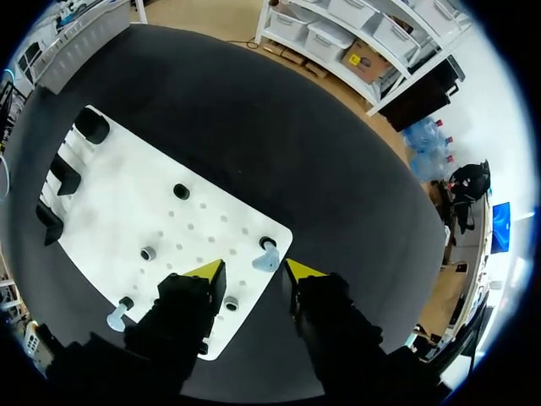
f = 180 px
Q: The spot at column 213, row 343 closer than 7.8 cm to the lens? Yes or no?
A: no
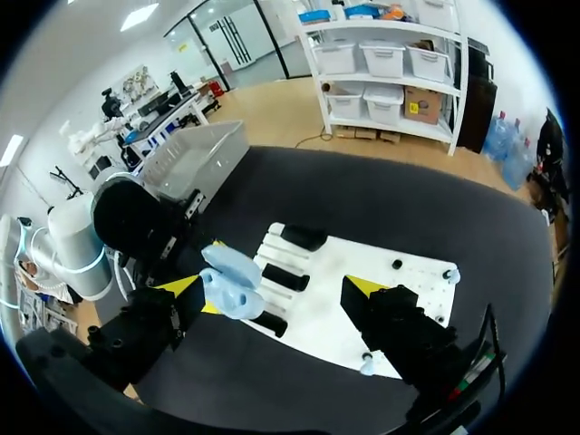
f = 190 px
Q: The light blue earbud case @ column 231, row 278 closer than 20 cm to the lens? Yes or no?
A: yes
